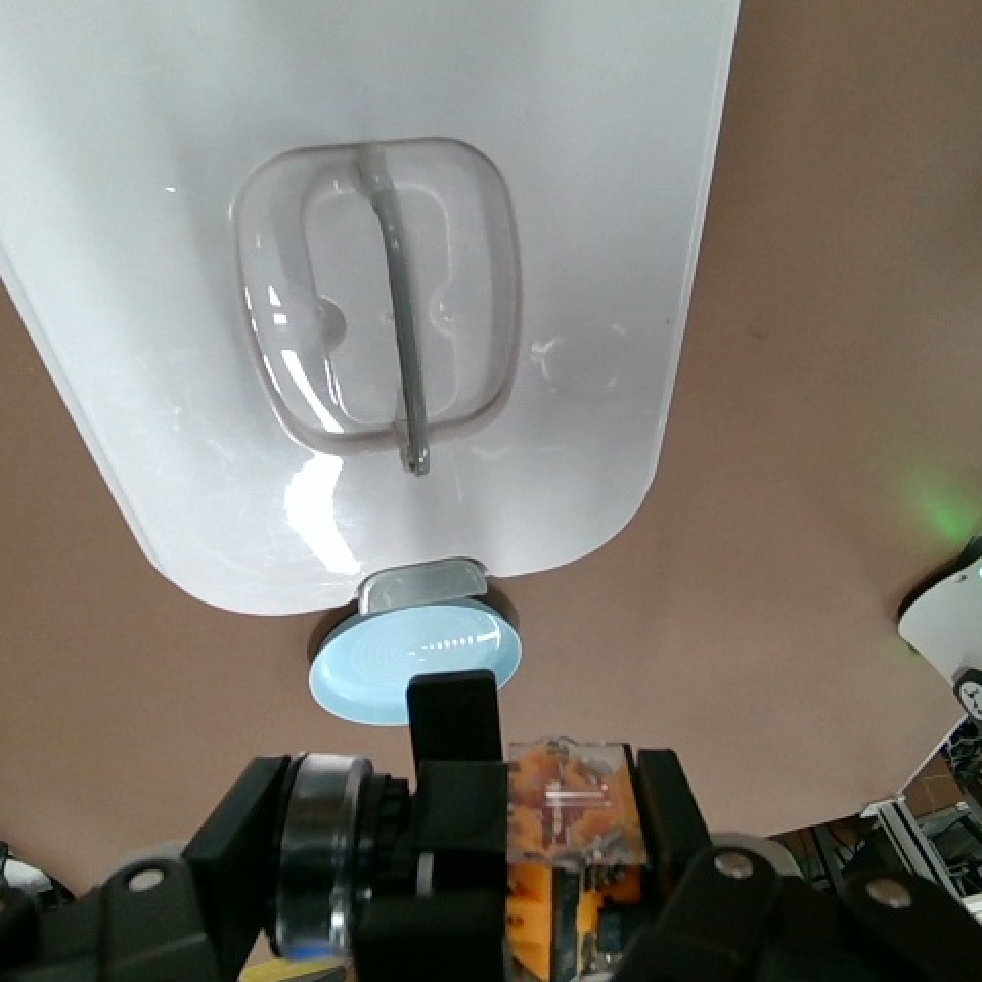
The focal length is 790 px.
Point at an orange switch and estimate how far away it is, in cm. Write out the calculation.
Location: (561, 821)
Opposite edges: (510, 858), (645, 858)
Span in pixels = 645 - 510 = 135 px
Real span ≈ 2.2 cm
Depth = focal length · real span / span in pixels = 790 · 2.2 / 135 = 12.9 cm
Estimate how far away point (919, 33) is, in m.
0.415
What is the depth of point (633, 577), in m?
0.693
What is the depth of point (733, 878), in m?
0.108
